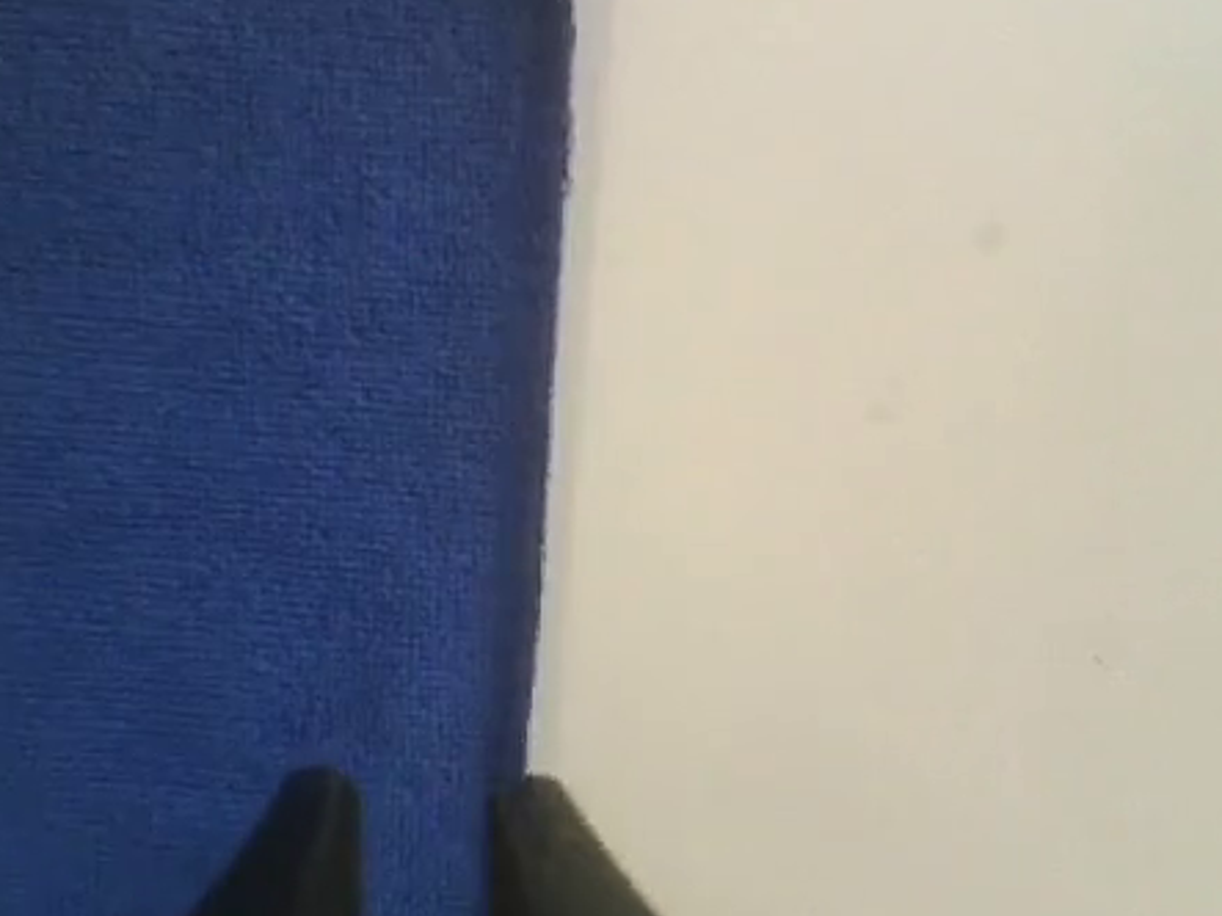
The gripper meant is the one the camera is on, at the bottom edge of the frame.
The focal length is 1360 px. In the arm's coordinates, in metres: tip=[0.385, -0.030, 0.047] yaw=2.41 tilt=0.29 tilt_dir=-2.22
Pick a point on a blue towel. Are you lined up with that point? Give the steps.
Blue towel: at (45, 293)
Spot straight below the gripper: (415, 770)
Offset right in the picture ≈ -0.043 m
Offset up in the picture ≈ 0.054 m
Picture right, in the arm's axes = (cos(yaw), sin(yaw)) = (cos(2.41), sin(2.41)) = (-0.744, 0.668)
Picture up, in the arm's axes = (-sin(yaw), cos(yaw)) = (-0.668, -0.744)
Move = offset right × picture right + offset up × picture up = -0.043 × (-0.744, 0.668) + 0.054 × (-0.668, -0.744) = (-0.004, -0.069) m
New position = tip + move = (0.385, -0.030) + (-0.004, -0.069) = (0.381, -0.099) m
Distance to move = √((-0.004)² + (-0.069)²) = 0.069 m
Lined up (within 0.02 m)? 0.069 ≥ 0.02, so no
